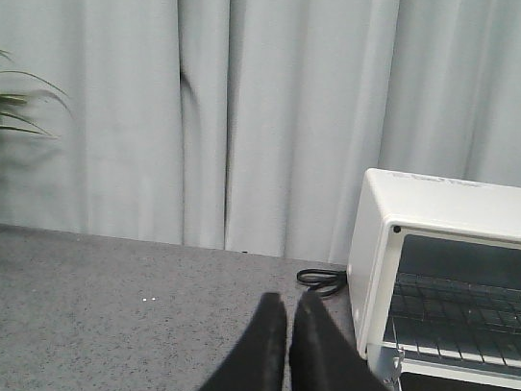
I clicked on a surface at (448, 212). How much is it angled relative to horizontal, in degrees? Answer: 1
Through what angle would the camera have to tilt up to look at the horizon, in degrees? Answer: 20
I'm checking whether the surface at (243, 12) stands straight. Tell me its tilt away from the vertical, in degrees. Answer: 0
